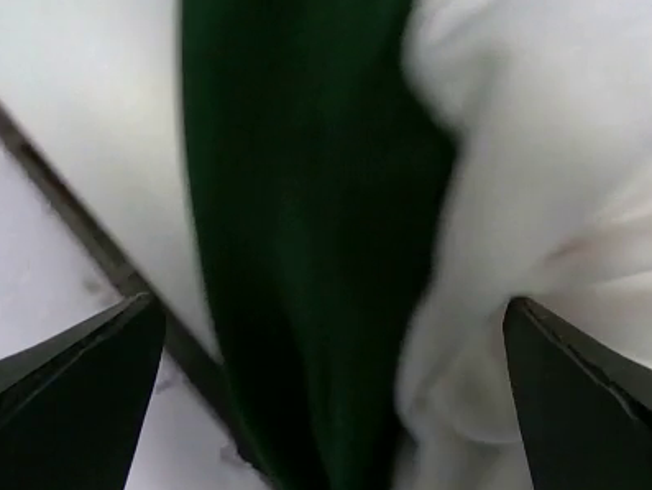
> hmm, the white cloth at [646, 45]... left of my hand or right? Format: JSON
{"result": "right"}
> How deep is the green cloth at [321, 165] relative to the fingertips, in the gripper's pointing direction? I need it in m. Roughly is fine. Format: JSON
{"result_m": 0.03}
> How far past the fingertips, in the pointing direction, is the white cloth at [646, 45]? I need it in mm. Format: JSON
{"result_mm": 33}
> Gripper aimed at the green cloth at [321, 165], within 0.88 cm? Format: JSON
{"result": false}
